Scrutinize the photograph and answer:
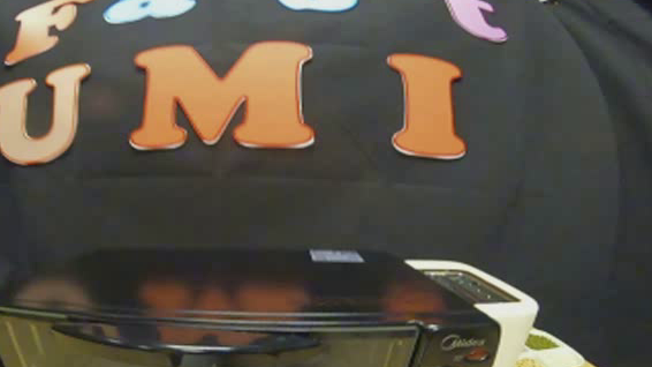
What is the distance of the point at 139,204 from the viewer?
2.364ft

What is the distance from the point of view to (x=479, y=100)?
77.1 cm

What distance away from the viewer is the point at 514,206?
78.5 cm

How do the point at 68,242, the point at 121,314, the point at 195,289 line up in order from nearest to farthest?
the point at 121,314 < the point at 195,289 < the point at 68,242

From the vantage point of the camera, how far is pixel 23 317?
15.9cm

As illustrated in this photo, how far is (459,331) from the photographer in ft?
0.649

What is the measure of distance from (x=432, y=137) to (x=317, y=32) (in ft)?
1.097

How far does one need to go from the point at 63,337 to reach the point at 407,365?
0.674 ft

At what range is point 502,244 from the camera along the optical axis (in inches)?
31.06

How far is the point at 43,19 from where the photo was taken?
665 millimetres

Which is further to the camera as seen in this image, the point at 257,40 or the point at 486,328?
the point at 257,40

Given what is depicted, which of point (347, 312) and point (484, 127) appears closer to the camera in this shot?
point (347, 312)

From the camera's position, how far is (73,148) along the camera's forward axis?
70.0 centimetres

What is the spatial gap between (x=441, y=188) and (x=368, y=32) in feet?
1.309

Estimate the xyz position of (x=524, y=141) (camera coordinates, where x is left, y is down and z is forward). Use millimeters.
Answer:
(-459, -136, 780)

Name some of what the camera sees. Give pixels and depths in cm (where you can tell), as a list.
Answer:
- white toaster (493, 299)
- black toaster oven (230, 345): 16.4 cm
- small white dish (547, 357): 46.1 cm
- handle (184, 338): 16.3 cm

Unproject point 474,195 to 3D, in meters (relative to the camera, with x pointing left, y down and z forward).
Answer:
(-0.321, 0.014, 0.776)

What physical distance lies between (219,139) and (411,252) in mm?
471
